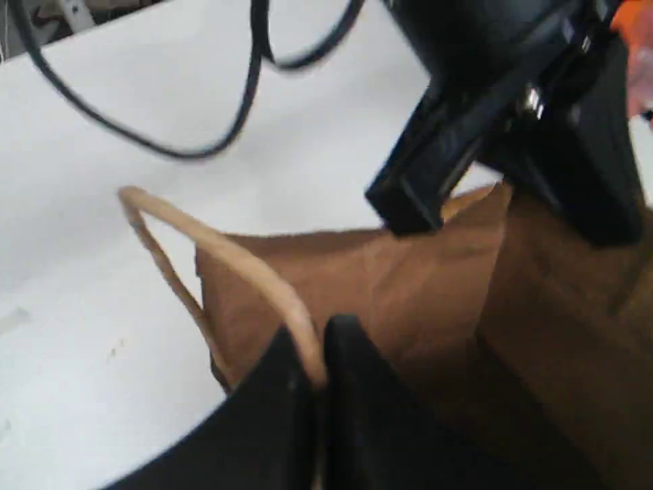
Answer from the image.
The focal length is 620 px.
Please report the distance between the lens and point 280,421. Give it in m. Somewhere near 0.078 m.
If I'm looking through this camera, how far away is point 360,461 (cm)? It's roughly 6.9 cm from the lens.
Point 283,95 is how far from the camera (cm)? Approximately 75.8 cm.
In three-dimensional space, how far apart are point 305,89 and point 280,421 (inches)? ~28.0 in
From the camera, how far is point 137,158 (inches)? Depth: 28.7 in.
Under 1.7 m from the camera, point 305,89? Yes.
